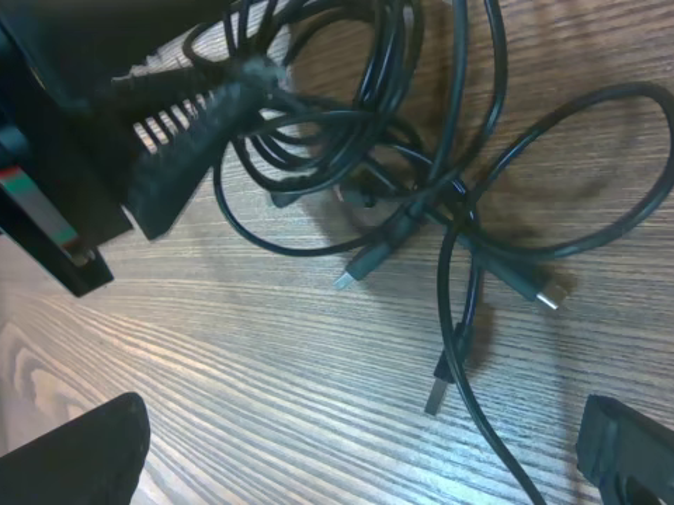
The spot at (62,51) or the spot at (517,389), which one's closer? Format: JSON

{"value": "spot at (62,51)"}

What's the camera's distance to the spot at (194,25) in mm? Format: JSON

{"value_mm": 128}

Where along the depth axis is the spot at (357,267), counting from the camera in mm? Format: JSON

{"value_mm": 186}

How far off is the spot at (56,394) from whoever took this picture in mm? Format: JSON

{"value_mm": 525}

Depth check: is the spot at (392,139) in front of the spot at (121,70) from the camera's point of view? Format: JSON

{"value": false}

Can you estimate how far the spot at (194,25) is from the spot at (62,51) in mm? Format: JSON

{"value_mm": 37}

